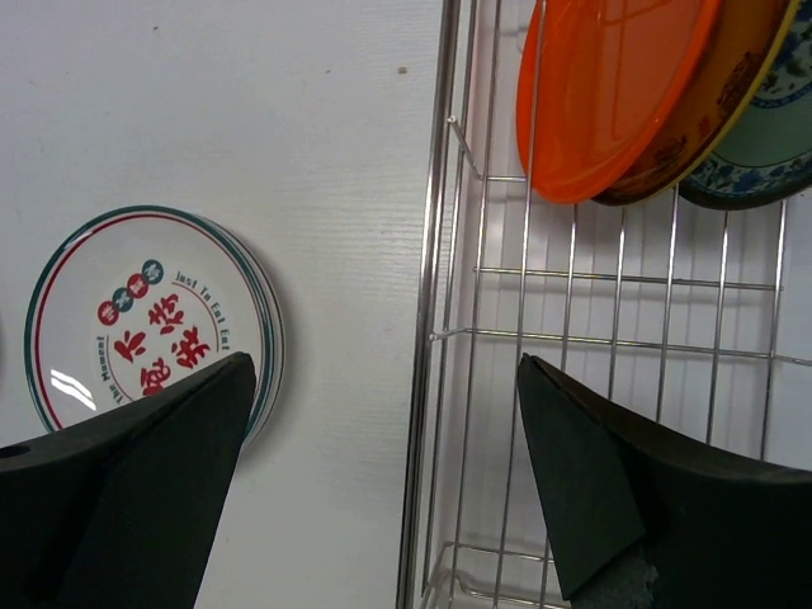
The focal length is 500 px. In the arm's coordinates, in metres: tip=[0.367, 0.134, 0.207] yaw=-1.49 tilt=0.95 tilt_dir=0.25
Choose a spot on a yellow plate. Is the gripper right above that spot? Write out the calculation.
Yellow plate: pixel (751, 26)
Spot straight below the gripper: (421, 358)
Offset right in the picture ≈ 0.122 m
Offset up in the picture ≈ 0.124 m
Picture right, in the arm's axes = (cos(yaw), sin(yaw)) = (cos(-1.49), sin(-1.49)) = (0.081, -0.997)
Picture up, in the arm's axes = (-sin(yaw), cos(yaw)) = (0.997, 0.081)
Move = offset right * picture right + offset up * picture up = 0.122 * (0.081, -0.997) + 0.124 * (0.997, 0.081) = (0.134, -0.112) m
Target = tip + move = (0.367, 0.134) + (0.134, -0.112) = (0.501, 0.022) m
Distance to move = sqrt(0.134^2 + (-0.112)^2) = 0.175 m
Lined up (within 0.02 m)? 0.175 >= 0.02, so no
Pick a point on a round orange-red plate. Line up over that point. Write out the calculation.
Round orange-red plate: pixel (596, 133)
Spot straight below the gripper: (421, 358)
Offset right in the picture ≈ 0.078 m
Offset up in the picture ≈ 0.115 m
Picture right, in the arm's axes = (cos(yaw), sin(yaw)) = (cos(-1.49), sin(-1.49)) = (0.081, -0.997)
Picture up, in the arm's axes = (-sin(yaw), cos(yaw)) = (0.997, 0.081)
Move = offset right * picture right + offset up * picture up = 0.078 * (0.081, -0.997) + 0.115 * (0.997, 0.081) = (0.121, -0.068) m
Target = tip + move = (0.367, 0.134) + (0.121, -0.068) = (0.488, 0.066) m
Distance to move = sqrt(0.121^2 + (-0.068)^2) = 0.139 m
Lined up already (within 0.02 m)? 0.139 >= 0.02, so no
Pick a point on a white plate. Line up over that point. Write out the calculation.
White plate: pixel (147, 294)
Spot straight below the gripper: (421, 358)
Offset right in the picture ≈ -0.229 m
Offset up in the picture ≈ 0.037 m
Picture right, in the arm's axes = (cos(yaw), sin(yaw)) = (cos(-1.49), sin(-1.49)) = (0.081, -0.997)
Picture up, in the arm's axes = (-sin(yaw), cos(yaw)) = (0.997, 0.081)
Move = offset right * picture right + offset up * picture up = -0.229 * (0.081, -0.997) + 0.037 * (0.997, 0.081) = (0.018, 0.231) m
Target = tip + move = (0.367, 0.134) + (0.018, 0.231) = (0.385, 0.365) m
Distance to move = sqrt(0.018^2 + 0.231^2) = 0.232 m
Lined up already (within 0.02 m)? 0.232 >= 0.02, so no
